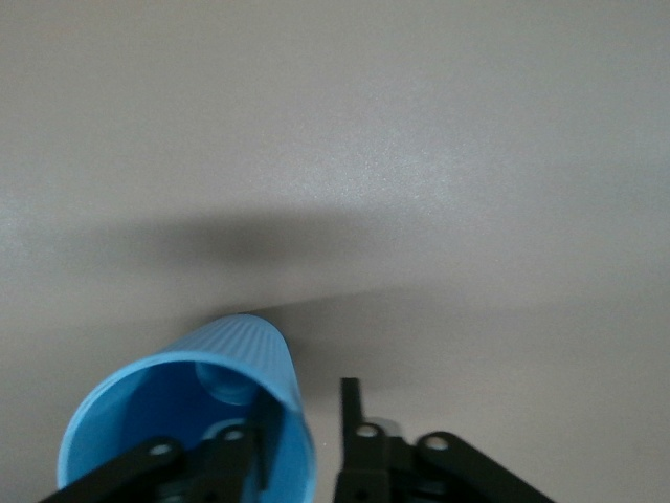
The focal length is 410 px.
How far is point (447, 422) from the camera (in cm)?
24.8
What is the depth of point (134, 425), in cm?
17.6
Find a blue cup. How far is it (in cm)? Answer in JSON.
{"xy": [201, 385], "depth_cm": 23.7}
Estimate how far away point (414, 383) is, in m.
0.24
